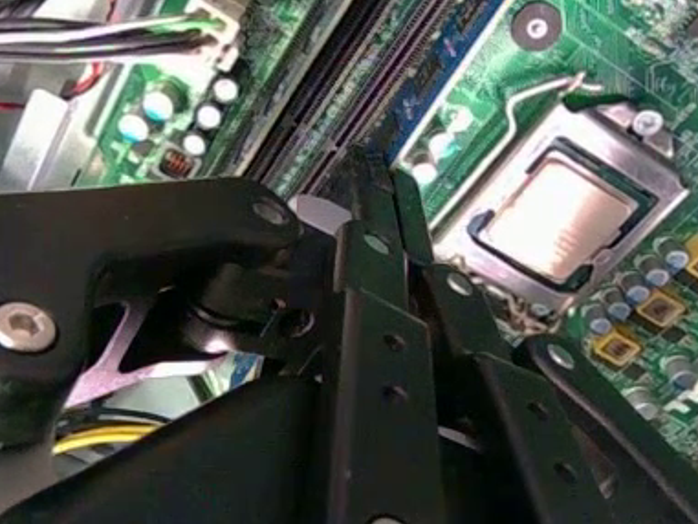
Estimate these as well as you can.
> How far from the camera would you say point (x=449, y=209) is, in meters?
Around 0.203m.
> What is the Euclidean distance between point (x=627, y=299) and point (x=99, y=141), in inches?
6.2in
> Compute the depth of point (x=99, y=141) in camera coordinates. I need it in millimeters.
Depth: 200mm.
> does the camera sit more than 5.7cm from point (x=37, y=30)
Yep
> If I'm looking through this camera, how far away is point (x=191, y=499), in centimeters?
That's 6.9cm.
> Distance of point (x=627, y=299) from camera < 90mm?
Nope
